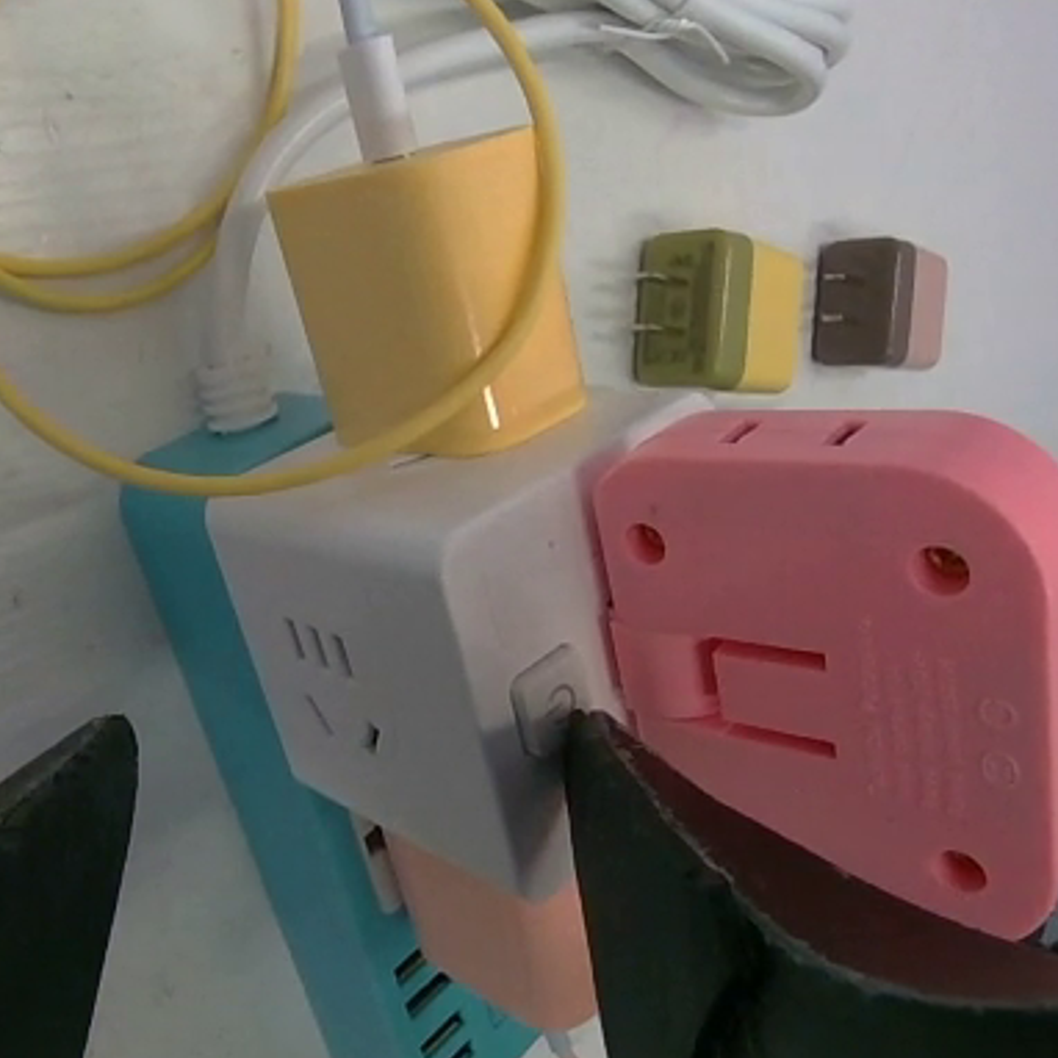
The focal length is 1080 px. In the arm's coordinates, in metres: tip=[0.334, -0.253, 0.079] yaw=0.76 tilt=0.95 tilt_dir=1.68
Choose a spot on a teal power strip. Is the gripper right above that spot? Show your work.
Teal power strip: pixel (408, 1031)
Where the gripper would land: (125, 641)
Gap right in the picture: about 0.047 m
Gap up in the picture: about -0.085 m
Picture right, in the arm's axes = (cos(yaw), sin(yaw)) = (cos(0.76), sin(0.76)) = (0.725, 0.689)
Picture up, in the arm's axes = (-sin(yaw), cos(yaw)) = (-0.689, 0.725)
Move = gap right * picture right + gap up * picture up = 0.047 * (0.725, 0.689) + (-0.085) * (-0.689, 0.725) = (0.093, -0.029) m
New position = tip + move = (0.334, -0.253) + (0.093, -0.029) = (0.427, -0.282) m
Distance to move = sqrt(0.093^2 + (-0.029)^2) = 0.097 m
Lined up (within 0.02 m)? 0.097 >= 0.02, so no
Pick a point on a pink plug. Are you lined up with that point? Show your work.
Pink plug: pixel (851, 594)
Where the gripper would land: (125, 641)
Gap right in the picture: about 0.025 m
Gap up in the picture: about 0.023 m
Picture right, in the arm's axes = (cos(yaw), sin(yaw)) = (cos(0.76), sin(0.76)) = (0.725, 0.689)
Picture up, in the arm's axes = (-sin(yaw), cos(yaw)) = (-0.689, 0.725)
Move = gap right * picture right + gap up * picture up = 0.025 * (0.725, 0.689) + 0.023 * (-0.689, 0.725) = (0.002, 0.034) m
New position = tip + move = (0.334, -0.253) + (0.002, 0.034) = (0.336, -0.219) m
Distance to move = sqrt(0.002^2 + 0.034^2) = 0.034 m
Lined up (within 0.02 m)? 0.034 >= 0.02, so no
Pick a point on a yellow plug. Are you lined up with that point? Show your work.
Yellow plug: pixel (402, 250)
Where the gripper would land: (125, 641)
Gap right in the picture: about 0.006 m
Gap up in the picture: about 0.063 m
Picture right, in the arm's axes = (cos(yaw), sin(yaw)) = (cos(0.76), sin(0.76)) = (0.725, 0.689)
Picture up, in the arm's axes = (-sin(yaw), cos(yaw)) = (-0.689, 0.725)
Move = gap right * picture right + gap up * picture up = 0.006 * (0.725, 0.689) + 0.063 * (-0.689, 0.725) = (-0.039, 0.050) m
New position = tip + move = (0.334, -0.253) + (-0.039, 0.050) = (0.295, -0.203) m
Distance to move = sqrt((-0.039)^2 + 0.050^2) = 0.063 m
Lined up (within 0.02 m)? 0.063 >= 0.02, so no
